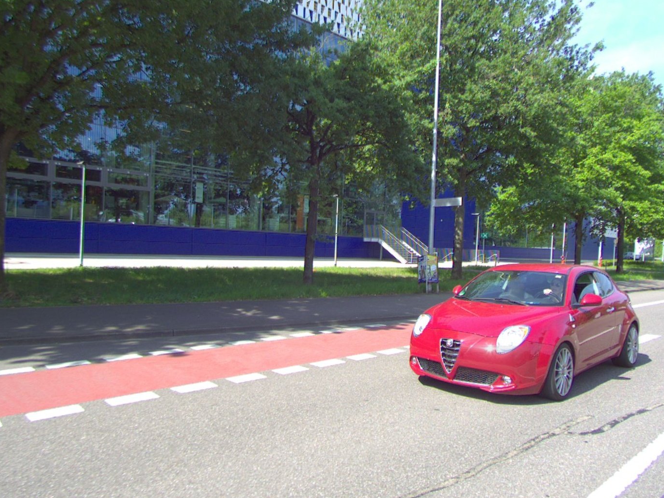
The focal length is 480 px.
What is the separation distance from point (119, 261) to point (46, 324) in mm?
14752

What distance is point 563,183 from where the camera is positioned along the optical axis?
32.2 meters

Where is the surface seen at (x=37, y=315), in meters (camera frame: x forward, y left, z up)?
(9.17, 5.89, -1.28)

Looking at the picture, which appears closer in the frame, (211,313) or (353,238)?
(211,313)

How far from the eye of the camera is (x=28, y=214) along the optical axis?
23268 millimetres

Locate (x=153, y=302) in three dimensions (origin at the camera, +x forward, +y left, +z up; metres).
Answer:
(11.53, 4.39, -1.28)

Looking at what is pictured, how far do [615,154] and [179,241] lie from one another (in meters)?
27.4

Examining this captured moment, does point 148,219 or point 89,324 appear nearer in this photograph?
point 89,324

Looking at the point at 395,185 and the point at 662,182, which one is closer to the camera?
the point at 395,185

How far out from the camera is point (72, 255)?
24307 mm

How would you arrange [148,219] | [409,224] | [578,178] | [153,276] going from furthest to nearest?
[409,224]
[578,178]
[148,219]
[153,276]

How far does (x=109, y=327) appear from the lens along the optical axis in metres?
8.45

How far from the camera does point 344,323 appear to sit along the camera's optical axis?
10760 millimetres

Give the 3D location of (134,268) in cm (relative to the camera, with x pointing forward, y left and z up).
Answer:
(1867, 792, -75)

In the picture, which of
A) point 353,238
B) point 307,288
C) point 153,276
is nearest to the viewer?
point 307,288

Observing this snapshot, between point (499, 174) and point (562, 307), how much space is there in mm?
19516

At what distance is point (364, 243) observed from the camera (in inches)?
1596

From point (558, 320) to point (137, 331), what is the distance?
6.64 m

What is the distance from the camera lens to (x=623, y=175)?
31.8 meters

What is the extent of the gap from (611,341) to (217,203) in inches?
1588

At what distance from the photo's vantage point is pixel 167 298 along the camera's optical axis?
12188 mm

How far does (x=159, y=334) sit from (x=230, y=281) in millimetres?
8232

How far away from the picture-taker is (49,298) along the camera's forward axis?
11156 mm
